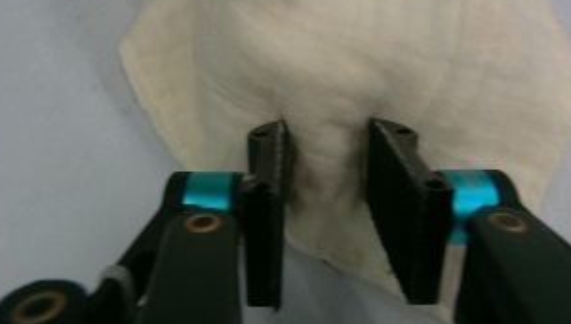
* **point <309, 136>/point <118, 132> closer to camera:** Point <309, 136>
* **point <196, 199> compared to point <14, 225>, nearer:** Point <196, 199>
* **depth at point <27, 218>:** 11.7 centimeters
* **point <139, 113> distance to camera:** 12.3 centimeters
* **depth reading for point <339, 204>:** 9.4 centimeters
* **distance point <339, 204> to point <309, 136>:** 1.7 centimeters
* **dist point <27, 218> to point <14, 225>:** 0.4 centimeters
